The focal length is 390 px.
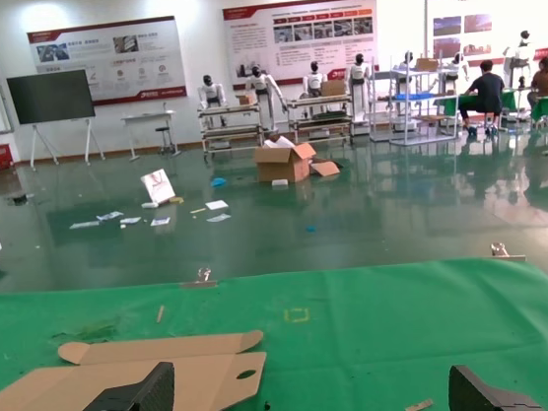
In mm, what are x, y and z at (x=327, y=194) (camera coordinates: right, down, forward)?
(561, -112, 4012)

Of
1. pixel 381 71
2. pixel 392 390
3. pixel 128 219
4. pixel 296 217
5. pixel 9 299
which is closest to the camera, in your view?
pixel 392 390

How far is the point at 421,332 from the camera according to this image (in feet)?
1.774

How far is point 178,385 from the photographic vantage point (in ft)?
1.509

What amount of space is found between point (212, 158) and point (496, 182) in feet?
13.227

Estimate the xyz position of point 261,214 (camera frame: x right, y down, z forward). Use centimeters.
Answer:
(-11.1, 8.3, 357.8)

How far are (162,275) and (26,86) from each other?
5.406m

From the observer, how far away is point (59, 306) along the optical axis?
73.9cm

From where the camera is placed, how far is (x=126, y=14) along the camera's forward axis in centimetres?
615.0

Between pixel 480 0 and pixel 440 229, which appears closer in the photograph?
pixel 440 229

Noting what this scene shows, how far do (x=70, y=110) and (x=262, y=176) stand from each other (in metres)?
3.971

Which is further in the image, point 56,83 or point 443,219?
point 56,83

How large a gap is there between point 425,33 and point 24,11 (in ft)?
20.677

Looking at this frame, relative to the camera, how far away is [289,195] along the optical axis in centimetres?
408.4

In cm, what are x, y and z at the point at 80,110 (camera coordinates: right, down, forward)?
(-316.9, -155.0, 642.1)

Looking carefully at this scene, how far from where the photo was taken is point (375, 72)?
6216 mm

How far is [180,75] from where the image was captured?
6432 millimetres

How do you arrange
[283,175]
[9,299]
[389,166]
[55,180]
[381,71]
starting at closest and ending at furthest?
[9,299] < [283,175] < [389,166] < [55,180] < [381,71]

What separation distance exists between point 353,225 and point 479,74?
14.794 feet

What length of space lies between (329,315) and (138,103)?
21.655 ft

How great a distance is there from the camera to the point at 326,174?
4527mm

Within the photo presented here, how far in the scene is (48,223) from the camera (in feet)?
12.773
